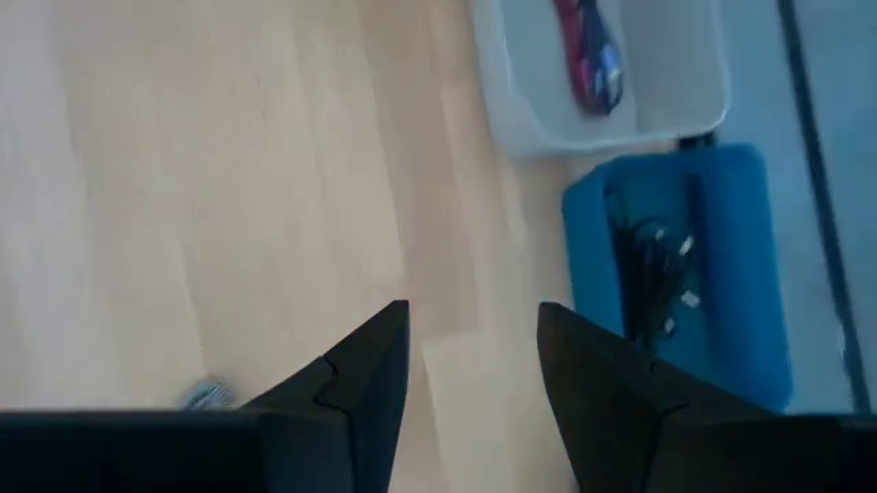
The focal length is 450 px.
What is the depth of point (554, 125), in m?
0.338
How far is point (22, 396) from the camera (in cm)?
26.2
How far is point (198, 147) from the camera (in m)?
0.286
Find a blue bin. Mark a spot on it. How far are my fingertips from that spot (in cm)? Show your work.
Where the fingertips would meet: at (479, 320), depth ~ 10.9 cm
Blue bin: at (725, 274), depth ~ 33.7 cm
Ahead = object depth - fingertip depth = 33.7 - 10.9 = 22.8 cm
Right of the fingertips ~ 21.0 cm
Down from the fingertips ~ 0.5 cm
Total distance = sqrt(ahead**2 + right**2 + down**2) = sqrt(22.8**2 + 21.0**2 + 0.5**2) = 31.0 cm
